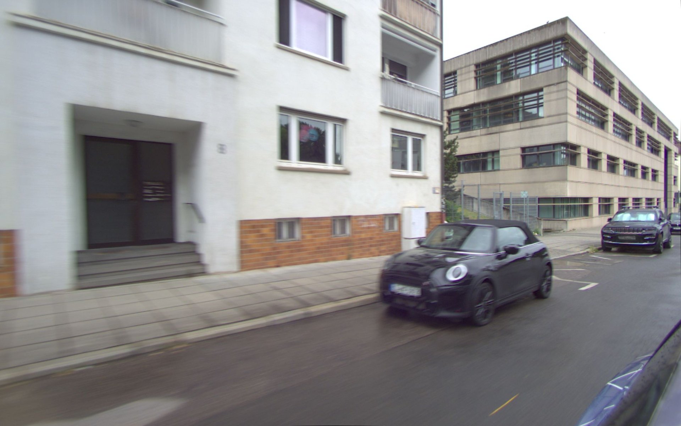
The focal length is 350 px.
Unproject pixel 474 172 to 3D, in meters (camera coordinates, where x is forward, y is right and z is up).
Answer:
(33.45, 13.19, 3.33)

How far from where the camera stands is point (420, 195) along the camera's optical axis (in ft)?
38.6

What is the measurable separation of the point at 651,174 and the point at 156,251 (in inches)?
2573

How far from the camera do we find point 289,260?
8408 mm

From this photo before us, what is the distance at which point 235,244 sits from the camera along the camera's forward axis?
7.48 metres

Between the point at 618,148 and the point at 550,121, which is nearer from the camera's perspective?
the point at 550,121

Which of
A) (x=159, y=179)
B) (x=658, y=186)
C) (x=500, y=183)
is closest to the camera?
(x=159, y=179)

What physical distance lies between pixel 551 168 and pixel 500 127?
18.4ft

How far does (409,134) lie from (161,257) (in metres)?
8.10

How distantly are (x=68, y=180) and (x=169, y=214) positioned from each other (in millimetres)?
1925

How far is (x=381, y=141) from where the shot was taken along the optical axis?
10.5 m

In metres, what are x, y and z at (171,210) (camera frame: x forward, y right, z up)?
(7.97, -3.72, -0.03)

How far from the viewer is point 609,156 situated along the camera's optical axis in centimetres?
3471

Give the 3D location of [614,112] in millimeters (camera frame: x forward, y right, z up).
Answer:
(36064, 28575, 9473)

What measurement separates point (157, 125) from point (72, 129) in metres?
1.44

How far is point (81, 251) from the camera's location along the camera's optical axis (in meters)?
6.70

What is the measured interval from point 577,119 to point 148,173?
105 feet

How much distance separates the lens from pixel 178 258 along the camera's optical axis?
23.0 ft

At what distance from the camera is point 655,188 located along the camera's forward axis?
5125 centimetres

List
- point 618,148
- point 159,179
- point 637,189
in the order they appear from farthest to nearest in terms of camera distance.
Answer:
point 637,189 → point 618,148 → point 159,179

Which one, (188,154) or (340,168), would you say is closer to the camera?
(188,154)

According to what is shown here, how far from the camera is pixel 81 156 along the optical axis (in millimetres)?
6808

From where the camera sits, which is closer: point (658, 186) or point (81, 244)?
point (81, 244)
